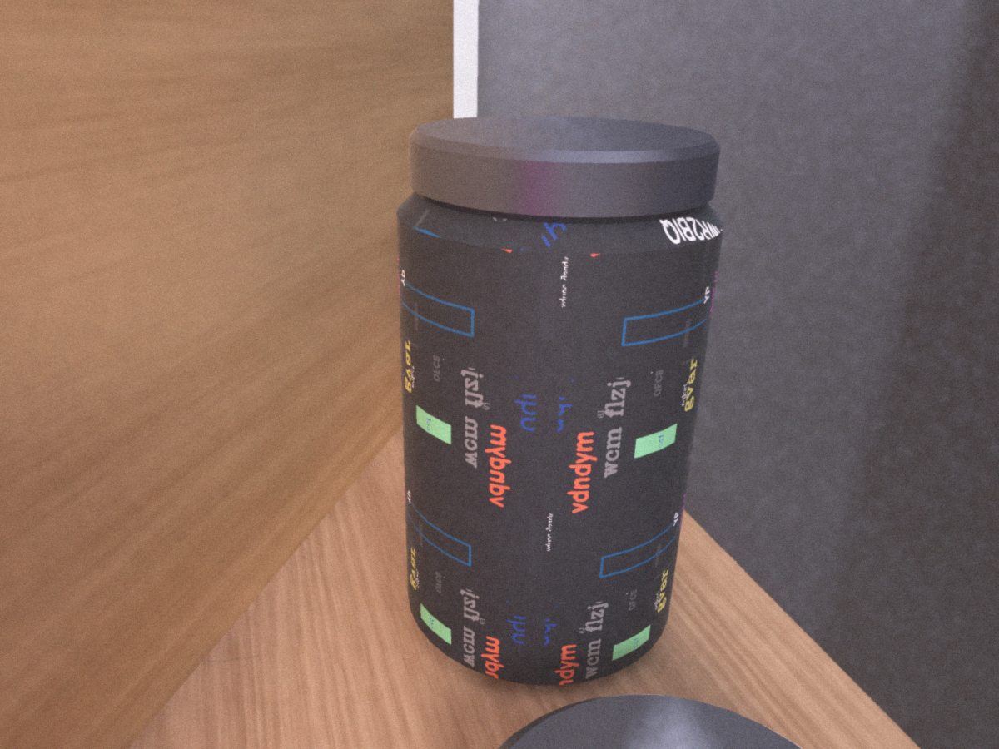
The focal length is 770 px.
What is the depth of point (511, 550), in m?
0.192
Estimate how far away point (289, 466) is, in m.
0.257
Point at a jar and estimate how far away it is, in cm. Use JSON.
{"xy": [551, 383], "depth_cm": 17.2}
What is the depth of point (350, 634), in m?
0.233
